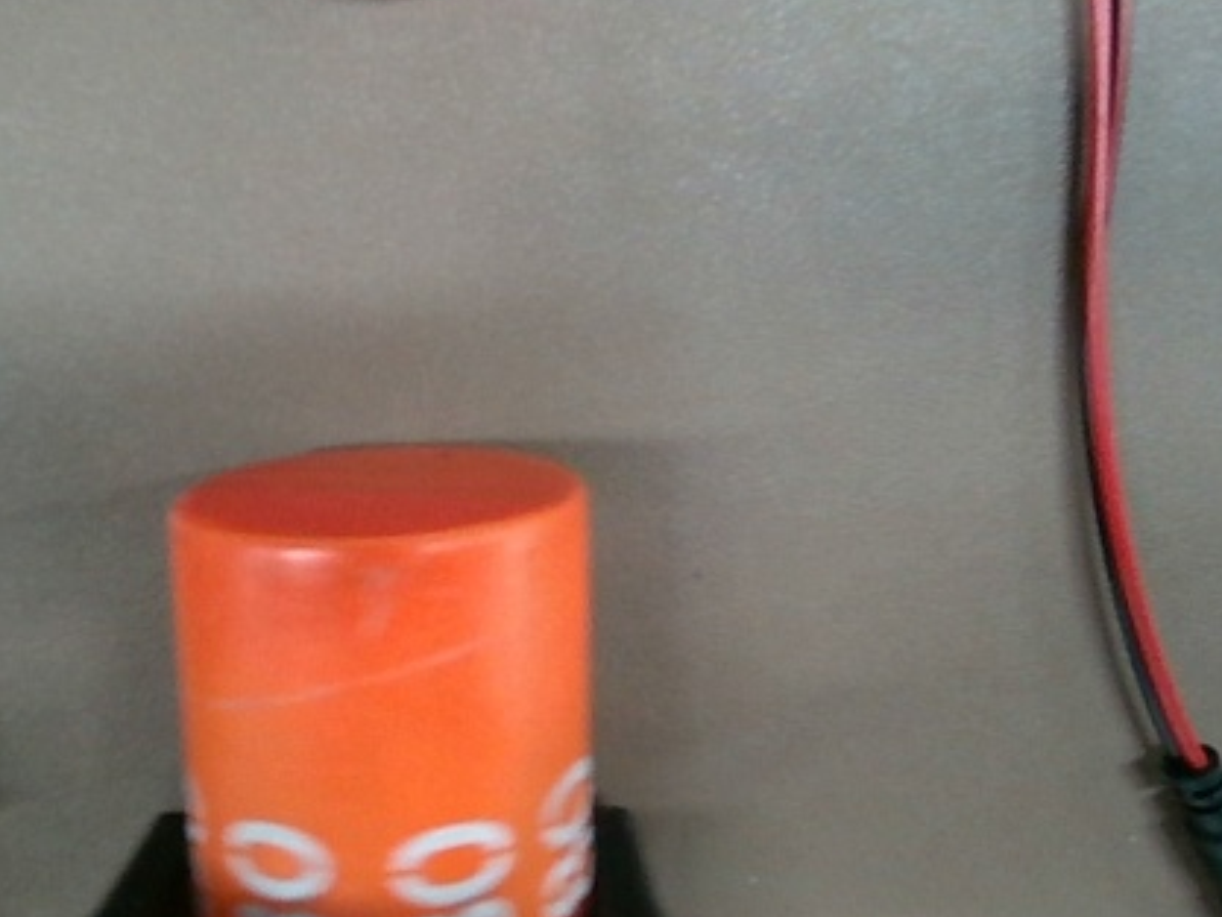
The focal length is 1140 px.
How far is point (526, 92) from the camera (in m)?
0.142
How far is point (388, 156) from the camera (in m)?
0.143
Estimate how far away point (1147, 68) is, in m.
0.143
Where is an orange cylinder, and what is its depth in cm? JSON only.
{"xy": [379, 637], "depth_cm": 10.9}
